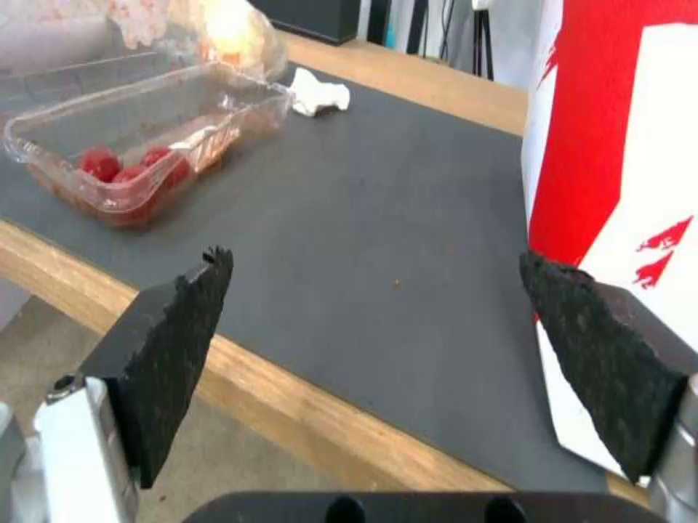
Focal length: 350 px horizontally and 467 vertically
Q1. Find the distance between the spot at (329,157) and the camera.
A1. Approximately 34.2 centimeters.

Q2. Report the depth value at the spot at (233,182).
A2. Approximately 28.5 centimeters.

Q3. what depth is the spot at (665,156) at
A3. Approximately 12.3 centimeters.

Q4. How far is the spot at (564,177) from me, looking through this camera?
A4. Approximately 16.9 centimeters.

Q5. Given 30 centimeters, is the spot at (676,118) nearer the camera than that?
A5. Yes.

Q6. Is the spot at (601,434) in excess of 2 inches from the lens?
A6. Yes.

